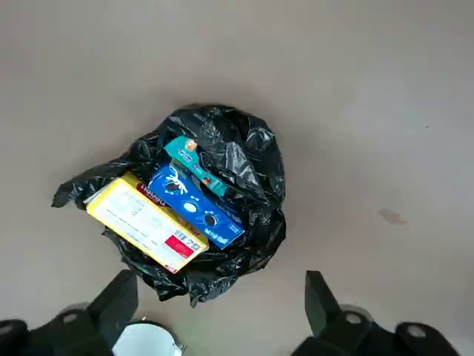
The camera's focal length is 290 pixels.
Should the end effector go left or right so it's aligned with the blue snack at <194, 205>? Left.
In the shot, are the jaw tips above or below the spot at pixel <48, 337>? Above.
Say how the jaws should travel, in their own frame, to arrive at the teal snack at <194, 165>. 6.6 cm to the left / 3.8 cm up / 30.2 cm forward.
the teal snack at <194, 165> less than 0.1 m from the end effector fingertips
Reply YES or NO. NO.
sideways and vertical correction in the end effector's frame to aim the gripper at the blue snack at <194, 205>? 6.9 cm to the left / 2.8 cm down.
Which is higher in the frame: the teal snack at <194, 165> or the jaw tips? The teal snack at <194, 165>.
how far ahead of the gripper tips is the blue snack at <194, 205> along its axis About 31.5 cm.
